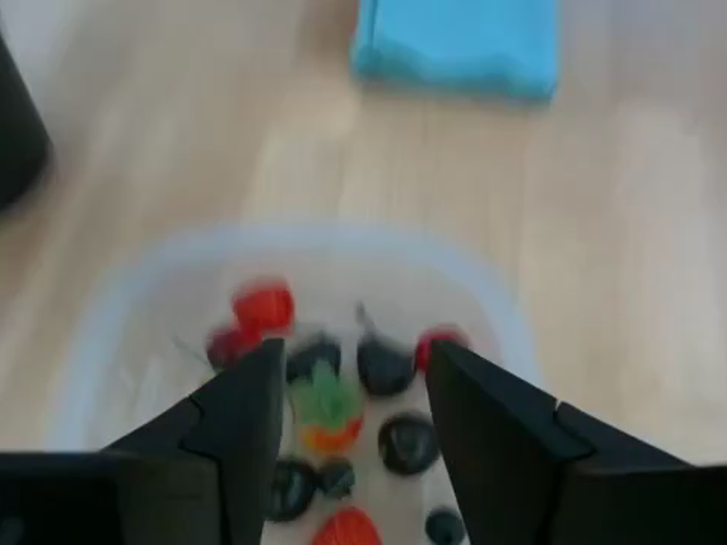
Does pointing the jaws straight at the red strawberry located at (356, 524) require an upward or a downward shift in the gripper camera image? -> down
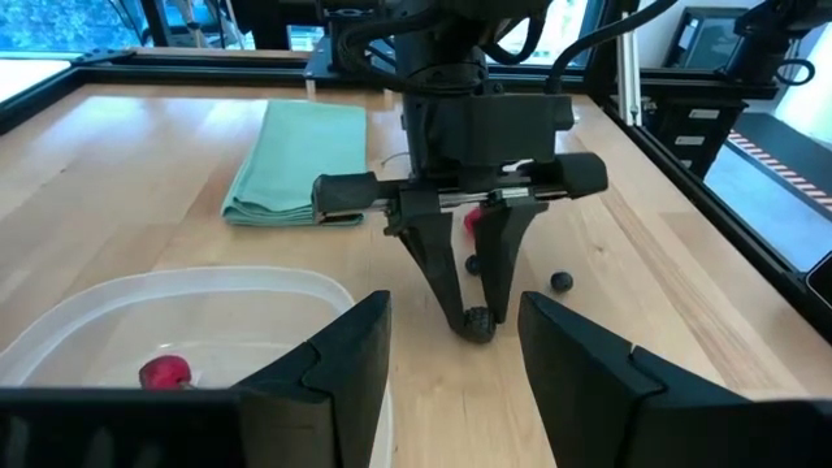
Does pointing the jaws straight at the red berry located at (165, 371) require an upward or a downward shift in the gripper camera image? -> down
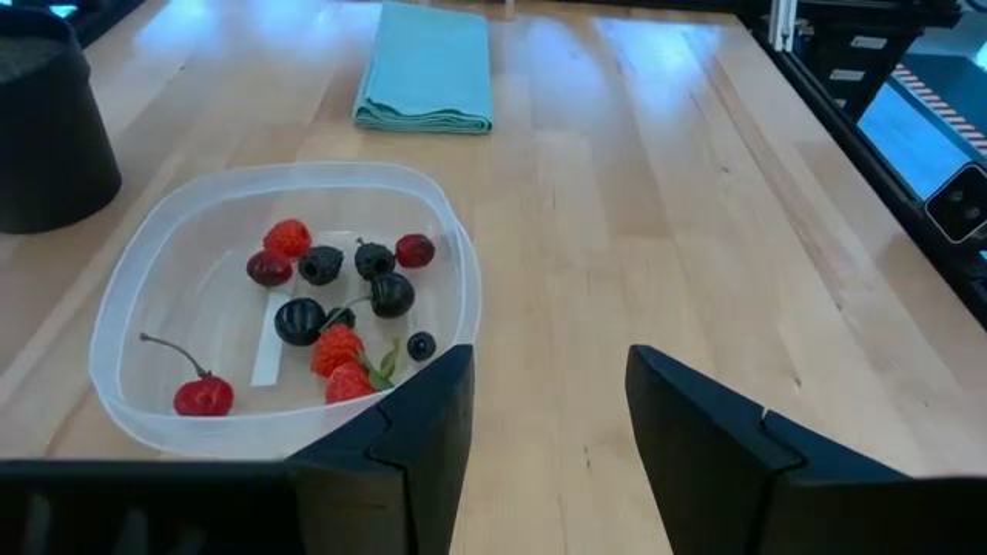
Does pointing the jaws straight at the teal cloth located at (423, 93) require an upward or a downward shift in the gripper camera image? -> up
